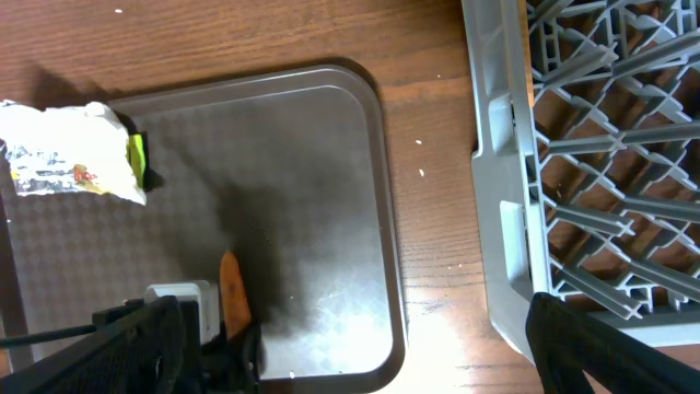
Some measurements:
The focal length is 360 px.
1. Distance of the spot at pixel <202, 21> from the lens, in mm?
328 mm
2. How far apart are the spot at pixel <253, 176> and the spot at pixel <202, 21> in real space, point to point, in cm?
15.2 cm
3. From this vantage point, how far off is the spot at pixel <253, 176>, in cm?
33.3 cm
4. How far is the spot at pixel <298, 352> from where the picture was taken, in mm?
340 mm
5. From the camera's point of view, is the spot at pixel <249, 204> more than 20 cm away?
yes
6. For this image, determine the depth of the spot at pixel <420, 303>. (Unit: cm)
32.6 cm
